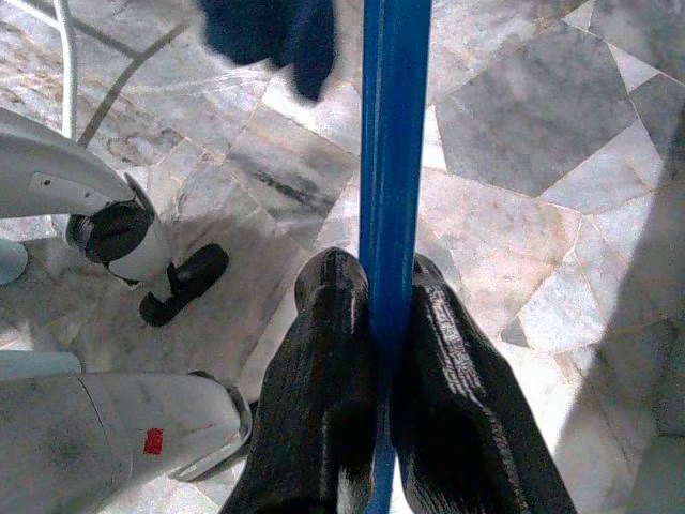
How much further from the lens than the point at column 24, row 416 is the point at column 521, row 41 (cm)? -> Around 77.3 cm deeper.
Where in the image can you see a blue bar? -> column 392, row 160
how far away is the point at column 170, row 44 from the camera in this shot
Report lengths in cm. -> Estimated at 97.6 cm.
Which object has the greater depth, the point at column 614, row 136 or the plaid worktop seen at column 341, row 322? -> I can't find the plaid worktop in this picture.
